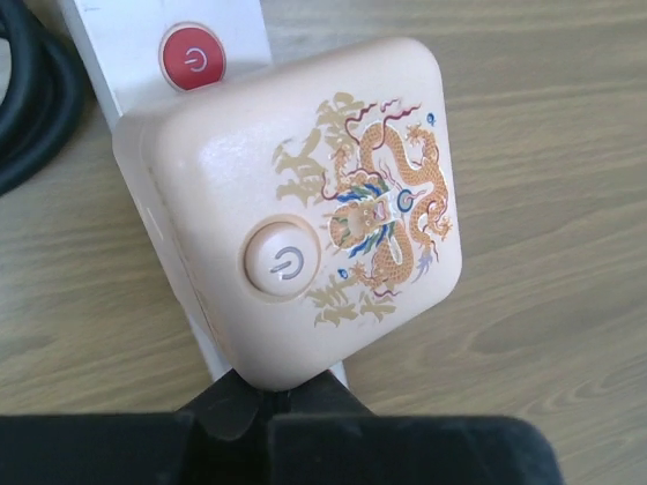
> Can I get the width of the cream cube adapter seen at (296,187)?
Roughly 2.3 inches.
